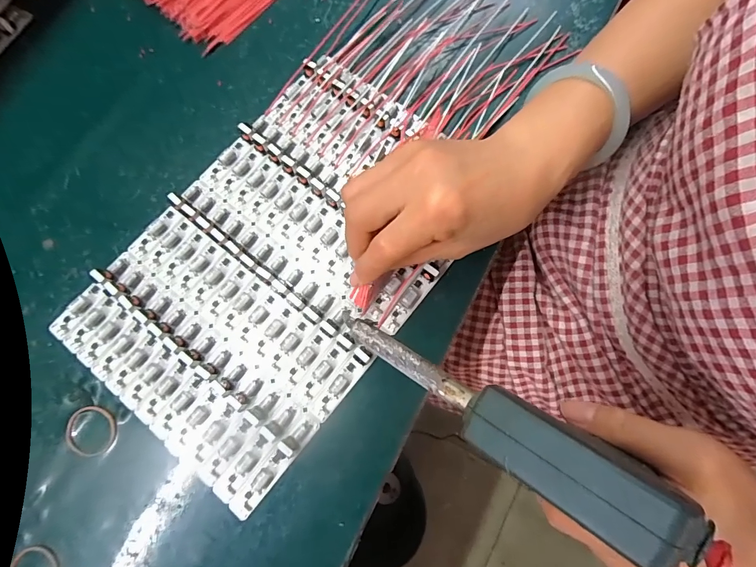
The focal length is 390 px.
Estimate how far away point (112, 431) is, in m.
0.254
